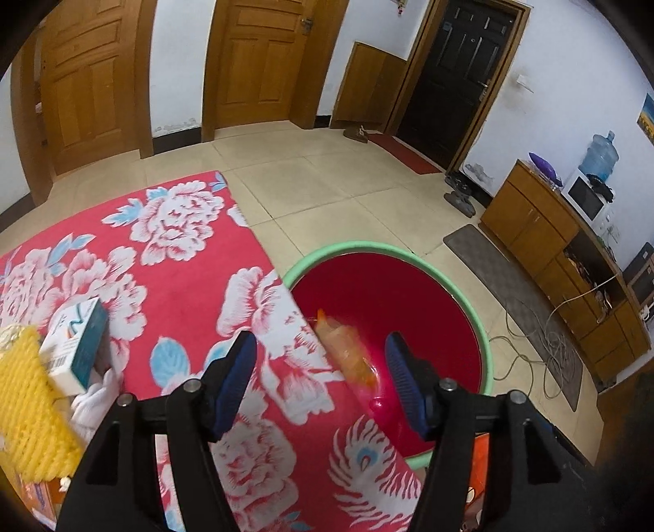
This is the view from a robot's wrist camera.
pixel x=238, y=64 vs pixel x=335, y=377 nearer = Pixel x=335, y=377
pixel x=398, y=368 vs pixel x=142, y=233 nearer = Pixel x=398, y=368
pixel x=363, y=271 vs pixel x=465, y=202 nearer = Pixel x=363, y=271
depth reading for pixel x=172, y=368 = 14.6cm
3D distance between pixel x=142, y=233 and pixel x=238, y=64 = 187.5cm
